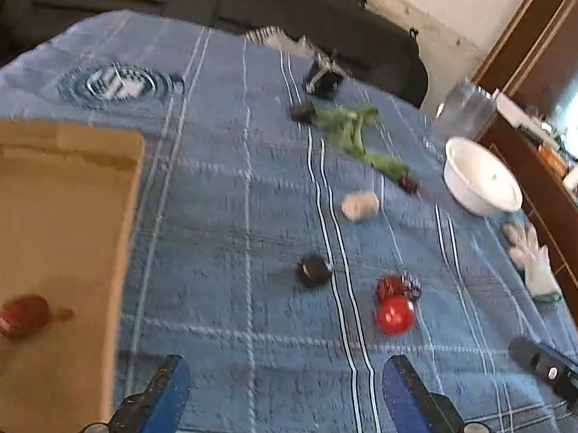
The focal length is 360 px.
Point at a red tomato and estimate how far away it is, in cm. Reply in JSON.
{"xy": [396, 317], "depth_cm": 25.4}
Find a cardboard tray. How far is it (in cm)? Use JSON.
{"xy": [29, 202], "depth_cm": 20.3}
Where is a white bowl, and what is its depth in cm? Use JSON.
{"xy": [479, 174], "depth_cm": 51.3}
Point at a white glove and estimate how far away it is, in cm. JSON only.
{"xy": [530, 260], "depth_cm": 42.3}
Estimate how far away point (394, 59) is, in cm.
118.2
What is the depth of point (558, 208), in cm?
71.2
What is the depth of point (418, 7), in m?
1.176
